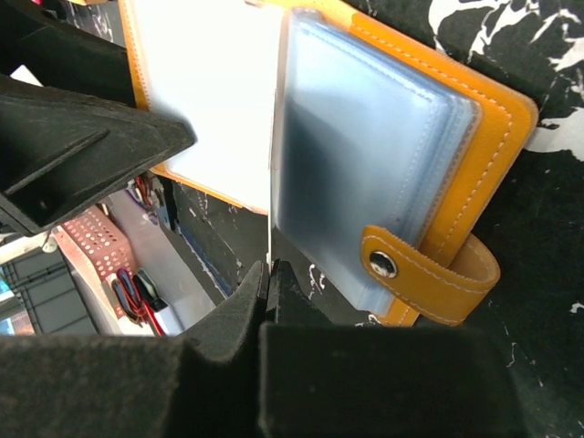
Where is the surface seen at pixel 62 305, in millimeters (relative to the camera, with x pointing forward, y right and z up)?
(2372, -1391, -522)

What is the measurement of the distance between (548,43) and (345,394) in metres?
0.085

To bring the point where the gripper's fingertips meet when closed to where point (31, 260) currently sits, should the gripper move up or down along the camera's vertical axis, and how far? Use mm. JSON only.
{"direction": "down", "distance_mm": 249}

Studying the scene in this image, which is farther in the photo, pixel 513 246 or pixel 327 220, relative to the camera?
pixel 327 220

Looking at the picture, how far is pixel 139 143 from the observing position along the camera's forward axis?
0.170 metres

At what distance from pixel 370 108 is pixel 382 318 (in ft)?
0.266

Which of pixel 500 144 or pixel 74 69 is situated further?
pixel 74 69

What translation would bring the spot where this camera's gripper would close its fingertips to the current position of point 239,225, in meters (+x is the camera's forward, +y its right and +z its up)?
(0.110, -0.026, 0.015)

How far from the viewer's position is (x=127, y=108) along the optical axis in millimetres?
166

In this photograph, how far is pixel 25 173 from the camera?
16.7 centimetres

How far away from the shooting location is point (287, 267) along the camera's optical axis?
0.440ft

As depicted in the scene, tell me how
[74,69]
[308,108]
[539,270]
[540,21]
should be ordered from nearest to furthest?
[540,21]
[539,270]
[308,108]
[74,69]

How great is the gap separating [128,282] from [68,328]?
6.301 ft

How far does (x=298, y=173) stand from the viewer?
15.0 centimetres

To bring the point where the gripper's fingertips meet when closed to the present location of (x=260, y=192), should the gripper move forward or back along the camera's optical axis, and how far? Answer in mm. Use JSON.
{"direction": "forward", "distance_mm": 29}

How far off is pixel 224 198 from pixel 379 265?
0.102 m

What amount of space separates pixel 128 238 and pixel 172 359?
0.799 metres

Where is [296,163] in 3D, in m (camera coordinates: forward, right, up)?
(0.149, 0.002, 0.021)

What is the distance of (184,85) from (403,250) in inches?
4.24

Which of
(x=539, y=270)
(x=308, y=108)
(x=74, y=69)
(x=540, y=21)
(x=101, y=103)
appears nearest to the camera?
(x=540, y=21)

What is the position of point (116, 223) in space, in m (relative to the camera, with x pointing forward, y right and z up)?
(0.814, -0.363, -0.009)

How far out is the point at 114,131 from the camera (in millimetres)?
166

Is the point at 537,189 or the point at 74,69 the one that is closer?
the point at 537,189

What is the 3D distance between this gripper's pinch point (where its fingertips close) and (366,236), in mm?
47

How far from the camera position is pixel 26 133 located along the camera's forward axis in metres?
0.160

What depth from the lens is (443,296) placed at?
10.7 centimetres

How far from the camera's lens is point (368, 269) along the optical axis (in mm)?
123
